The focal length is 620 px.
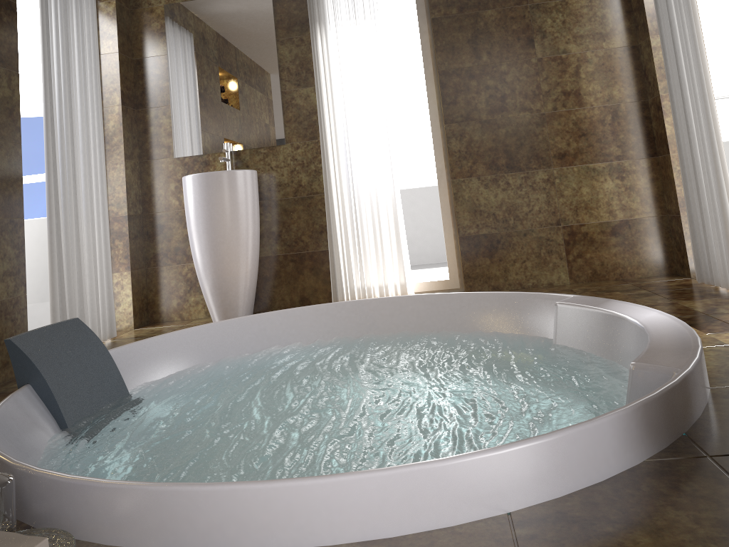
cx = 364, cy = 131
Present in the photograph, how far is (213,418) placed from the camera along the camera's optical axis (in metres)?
1.58

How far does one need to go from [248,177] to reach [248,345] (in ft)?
4.96

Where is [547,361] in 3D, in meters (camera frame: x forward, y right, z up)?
(1.81, 0.54, -0.68)

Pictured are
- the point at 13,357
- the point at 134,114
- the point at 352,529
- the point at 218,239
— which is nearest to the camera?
the point at 352,529

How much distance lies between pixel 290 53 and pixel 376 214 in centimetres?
121

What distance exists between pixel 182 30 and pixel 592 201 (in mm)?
2927

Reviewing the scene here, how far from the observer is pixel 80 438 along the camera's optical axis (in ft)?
4.99

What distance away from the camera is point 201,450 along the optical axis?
4.44 feet

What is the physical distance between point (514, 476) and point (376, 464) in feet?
1.34

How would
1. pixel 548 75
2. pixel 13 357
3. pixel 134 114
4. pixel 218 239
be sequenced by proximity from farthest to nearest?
pixel 134 114
pixel 548 75
pixel 218 239
pixel 13 357

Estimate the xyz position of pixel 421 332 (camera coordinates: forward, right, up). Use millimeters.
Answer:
(2416, 225, -786)

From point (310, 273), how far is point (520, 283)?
1.31 metres

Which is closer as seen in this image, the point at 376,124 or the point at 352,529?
the point at 352,529

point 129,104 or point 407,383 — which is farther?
point 129,104

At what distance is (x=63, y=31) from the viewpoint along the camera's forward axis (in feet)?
11.1

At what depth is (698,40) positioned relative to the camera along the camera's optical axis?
9.75ft

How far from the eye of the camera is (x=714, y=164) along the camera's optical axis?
9.58 ft

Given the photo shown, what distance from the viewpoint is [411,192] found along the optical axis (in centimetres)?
650

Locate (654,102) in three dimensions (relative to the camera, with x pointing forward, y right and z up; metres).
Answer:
(3.73, 1.76, 0.18)

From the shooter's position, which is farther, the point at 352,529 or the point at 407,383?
the point at 407,383

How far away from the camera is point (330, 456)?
4.13 feet

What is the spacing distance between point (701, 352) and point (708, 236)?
207 centimetres

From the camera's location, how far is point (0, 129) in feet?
9.36
